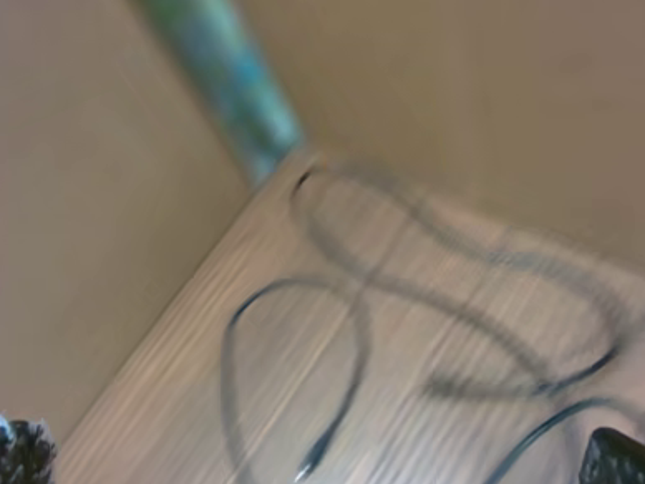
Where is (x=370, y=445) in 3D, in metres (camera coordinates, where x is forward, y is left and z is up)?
(0.414, -0.038, -0.158)

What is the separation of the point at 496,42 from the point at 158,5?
26.3 centimetres

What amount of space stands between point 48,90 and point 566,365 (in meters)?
0.42

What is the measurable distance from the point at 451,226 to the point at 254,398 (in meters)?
0.23

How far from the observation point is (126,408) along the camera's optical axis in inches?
19.81

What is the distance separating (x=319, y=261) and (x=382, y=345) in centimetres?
10.8

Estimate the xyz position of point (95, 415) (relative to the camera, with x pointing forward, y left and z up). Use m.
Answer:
(0.510, 0.218, -0.167)

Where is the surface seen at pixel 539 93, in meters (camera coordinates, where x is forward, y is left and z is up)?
(0.329, -0.132, 0.090)

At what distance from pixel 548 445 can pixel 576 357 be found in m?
0.07

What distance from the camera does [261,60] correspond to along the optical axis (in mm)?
495

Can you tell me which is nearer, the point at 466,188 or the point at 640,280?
the point at 640,280

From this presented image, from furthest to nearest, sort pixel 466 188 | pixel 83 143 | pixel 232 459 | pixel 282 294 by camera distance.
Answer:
pixel 282 294
pixel 466 188
pixel 232 459
pixel 83 143

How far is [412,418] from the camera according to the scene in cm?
41.4

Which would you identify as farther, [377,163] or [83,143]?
[377,163]

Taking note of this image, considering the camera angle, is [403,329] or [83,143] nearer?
[83,143]

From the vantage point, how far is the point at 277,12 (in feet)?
1.37

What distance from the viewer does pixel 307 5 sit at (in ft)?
1.27

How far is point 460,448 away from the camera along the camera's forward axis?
392mm

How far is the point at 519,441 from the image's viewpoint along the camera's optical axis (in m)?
0.38

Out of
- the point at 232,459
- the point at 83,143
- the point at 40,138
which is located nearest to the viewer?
the point at 40,138

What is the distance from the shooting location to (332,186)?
0.56 metres

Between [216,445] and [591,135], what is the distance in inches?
14.67

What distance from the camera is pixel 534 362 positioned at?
405 millimetres
